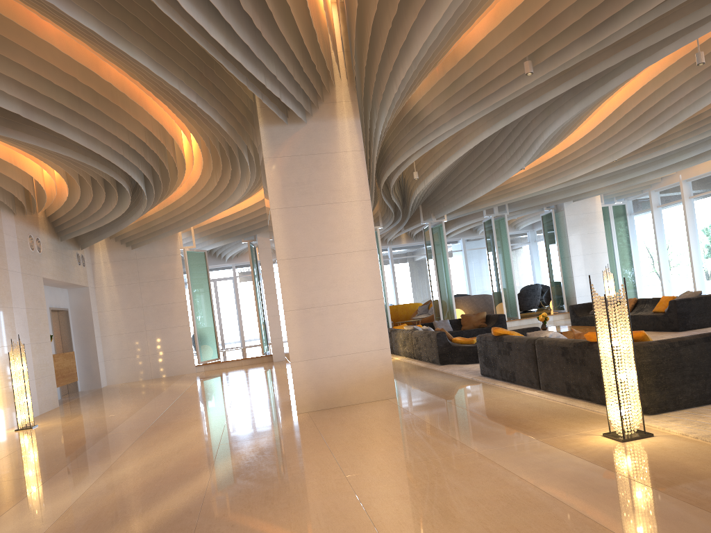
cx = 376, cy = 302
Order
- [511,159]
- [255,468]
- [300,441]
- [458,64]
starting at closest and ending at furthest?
[255,468]
[300,441]
[458,64]
[511,159]

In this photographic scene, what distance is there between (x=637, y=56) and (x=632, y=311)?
7.01 metres

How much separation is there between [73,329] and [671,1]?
14808 millimetres

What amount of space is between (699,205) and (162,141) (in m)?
14.4

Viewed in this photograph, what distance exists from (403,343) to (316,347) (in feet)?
18.1

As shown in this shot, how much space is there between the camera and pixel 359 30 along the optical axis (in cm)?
678

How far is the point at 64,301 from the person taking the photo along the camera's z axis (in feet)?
49.9

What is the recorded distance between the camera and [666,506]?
10.0 feet

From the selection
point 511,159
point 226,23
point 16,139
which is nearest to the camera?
point 226,23

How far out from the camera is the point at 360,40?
686 centimetres

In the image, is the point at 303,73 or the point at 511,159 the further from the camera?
the point at 511,159

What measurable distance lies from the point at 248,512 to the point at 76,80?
5.03 meters

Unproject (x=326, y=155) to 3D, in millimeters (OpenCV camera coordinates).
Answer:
(-620, -1809, 7615)

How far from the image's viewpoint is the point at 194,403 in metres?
9.85

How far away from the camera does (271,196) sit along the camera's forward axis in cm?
747

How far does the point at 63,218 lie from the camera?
12.9m

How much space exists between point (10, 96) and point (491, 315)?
11216mm

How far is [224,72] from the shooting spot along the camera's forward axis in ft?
22.3

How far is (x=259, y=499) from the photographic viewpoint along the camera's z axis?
13.5 feet

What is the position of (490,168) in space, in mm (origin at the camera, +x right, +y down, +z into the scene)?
(2461, -2880, 13324)

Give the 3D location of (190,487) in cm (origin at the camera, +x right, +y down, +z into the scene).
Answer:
(-140, 140, 465)

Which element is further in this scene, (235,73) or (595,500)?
(235,73)

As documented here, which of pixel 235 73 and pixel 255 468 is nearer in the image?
pixel 255 468
